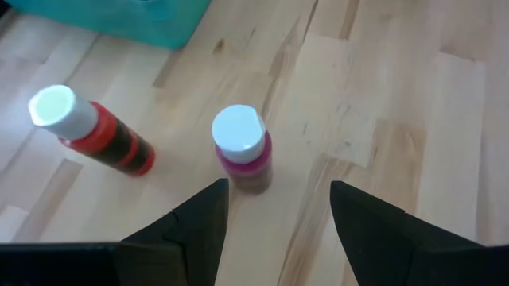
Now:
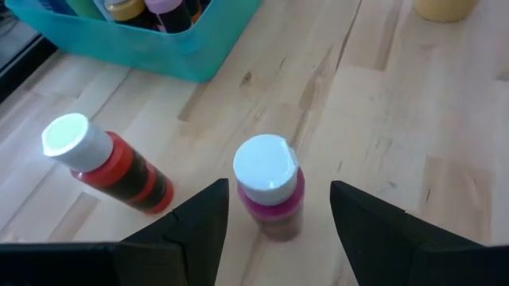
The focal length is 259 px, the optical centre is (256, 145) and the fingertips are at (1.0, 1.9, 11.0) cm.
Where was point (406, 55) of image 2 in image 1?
[367, 24]
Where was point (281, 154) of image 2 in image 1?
[252, 123]
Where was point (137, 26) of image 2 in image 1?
out of view
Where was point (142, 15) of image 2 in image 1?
out of view
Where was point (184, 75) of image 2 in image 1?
[157, 42]
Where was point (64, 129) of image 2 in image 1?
[52, 101]
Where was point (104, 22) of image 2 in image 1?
out of view
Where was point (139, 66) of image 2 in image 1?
[108, 31]
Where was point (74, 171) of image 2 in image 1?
[62, 139]
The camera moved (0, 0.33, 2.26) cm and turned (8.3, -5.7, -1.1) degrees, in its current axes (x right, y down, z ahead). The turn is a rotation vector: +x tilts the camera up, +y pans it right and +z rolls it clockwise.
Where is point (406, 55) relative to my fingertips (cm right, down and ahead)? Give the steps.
In image 1: (367, 24)
Lens distortion: small
Corrected for the turn = (367, 24) rotated by (-8.3, 5.7, 1.1) degrees = (394, 65)
Shift in x = 394 - 406 = -12 px
Pixels from centre = 394 - 256 = 138 px
Depth = (focal length × move right - pixels from centre × move ahead) / shift = (259 × 0 - 138 × 2.26) / (-12) = (0 - 311.88) / (-12) = -311.88 / (-12) = 26.0 cm
Right of the camera ≈ 15.2 cm
Down from the camera ≈ -9.2 cm
Offset = (right, down, depth) - fingertips = (15.2, -9.2, 26.0) - (1.0, 1.9, 11.0) = (14.2, -11.1, 15.0) cm
Between the fingers? no
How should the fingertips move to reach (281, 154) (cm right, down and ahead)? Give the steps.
In image 1: (252, 123)
Lens distortion: small
Corrected for the turn = (252, 123) rotated by (-8.3, 5.7, 1.1) degrees = (278, 161)
Shift in y = 161 - 154 = 7 px, too small to triangulate
Depth by eye ≈ 10.7 cm
Right of the camera = (x - centre x) × depth / focal length = (281 - 256) × 10.7 / 259 = 1.0 cm
Down from the camera = (y - centre y) × depth / focal length = (154 - 145) × 10.7 / 259 = 0.4 cm
Offset = (right, down, depth) - fingertips = (1.0, 0.4, 10.7) - (1.0, 1.9, 11.0) = (0.0, -1.5, -0.3) cm
Between the fingers? maybe
